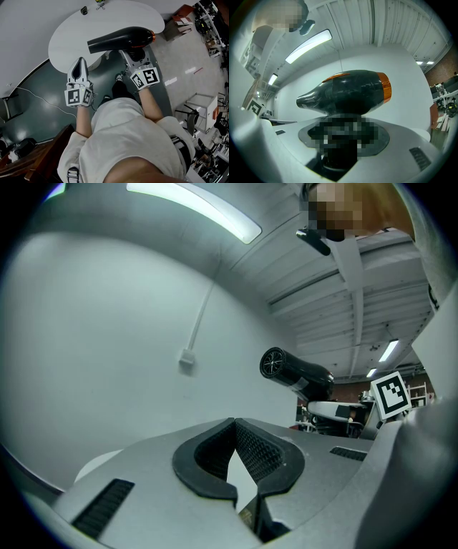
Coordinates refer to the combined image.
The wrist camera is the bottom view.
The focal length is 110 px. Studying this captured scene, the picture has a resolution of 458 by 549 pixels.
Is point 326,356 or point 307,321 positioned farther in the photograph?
point 326,356

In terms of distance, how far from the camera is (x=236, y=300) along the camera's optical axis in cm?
107.3

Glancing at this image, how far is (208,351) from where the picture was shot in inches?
31.97

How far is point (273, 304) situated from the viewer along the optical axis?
4.890 feet

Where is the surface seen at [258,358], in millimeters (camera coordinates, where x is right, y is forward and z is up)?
(295, 1155, 87)

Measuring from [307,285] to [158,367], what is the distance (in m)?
1.864

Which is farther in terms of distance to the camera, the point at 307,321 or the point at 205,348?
the point at 307,321

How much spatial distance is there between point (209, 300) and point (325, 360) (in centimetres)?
319.6

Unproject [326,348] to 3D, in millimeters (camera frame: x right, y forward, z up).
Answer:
(2340, 2126, 441)

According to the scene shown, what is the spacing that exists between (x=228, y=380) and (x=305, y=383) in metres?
0.756

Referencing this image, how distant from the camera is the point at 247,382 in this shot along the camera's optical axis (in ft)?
3.359

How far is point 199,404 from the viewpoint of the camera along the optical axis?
71.8cm

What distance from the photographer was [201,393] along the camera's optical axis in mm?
743

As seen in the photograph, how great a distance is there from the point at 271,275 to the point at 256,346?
952 millimetres

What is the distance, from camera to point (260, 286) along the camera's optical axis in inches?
49.61

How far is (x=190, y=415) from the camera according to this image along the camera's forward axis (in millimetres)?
669

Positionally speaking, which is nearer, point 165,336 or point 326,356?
point 165,336

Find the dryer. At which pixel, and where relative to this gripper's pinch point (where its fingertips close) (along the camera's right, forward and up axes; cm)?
(297, 374), offset (8.8, 3.2, 4.1)
